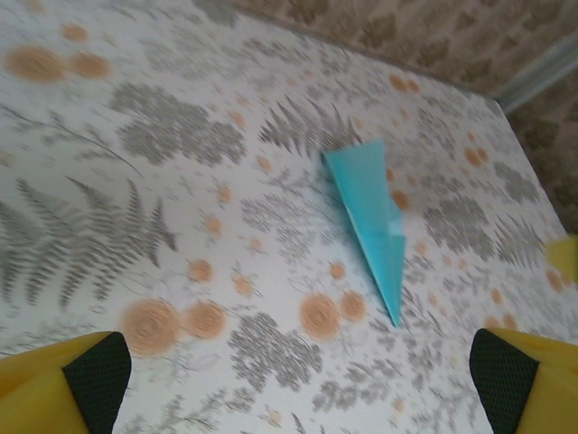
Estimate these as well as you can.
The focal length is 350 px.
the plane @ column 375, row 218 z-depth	37.4 cm
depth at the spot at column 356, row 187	37.5 cm
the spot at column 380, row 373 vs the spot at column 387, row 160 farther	The spot at column 387, row 160
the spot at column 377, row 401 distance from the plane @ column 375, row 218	17.6 cm
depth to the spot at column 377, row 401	31.6 cm
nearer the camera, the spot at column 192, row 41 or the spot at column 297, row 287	The spot at column 297, row 287
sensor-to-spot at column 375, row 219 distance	37.4 cm
